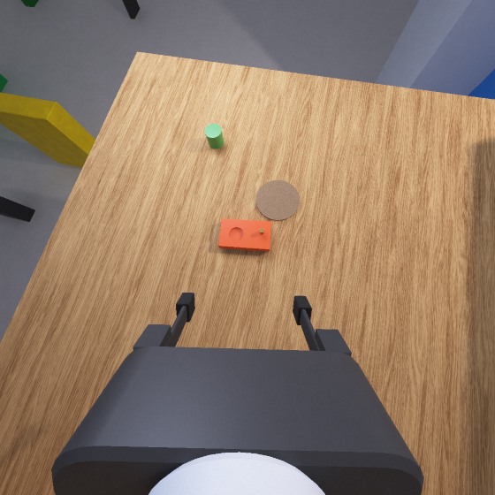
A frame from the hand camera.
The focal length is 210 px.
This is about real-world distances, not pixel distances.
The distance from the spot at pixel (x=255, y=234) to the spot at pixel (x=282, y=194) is 11 cm.
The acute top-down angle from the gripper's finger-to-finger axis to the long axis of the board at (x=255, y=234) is 3 deg.
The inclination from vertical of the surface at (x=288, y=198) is 90 deg.
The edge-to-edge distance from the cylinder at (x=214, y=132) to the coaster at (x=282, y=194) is 14 cm.
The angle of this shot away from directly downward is 14 deg.
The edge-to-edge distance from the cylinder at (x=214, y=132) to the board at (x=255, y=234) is 18 cm.
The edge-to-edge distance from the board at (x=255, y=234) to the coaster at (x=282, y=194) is 1 cm.
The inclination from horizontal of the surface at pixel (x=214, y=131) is 1 deg.
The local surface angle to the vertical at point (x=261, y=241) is 90 deg.
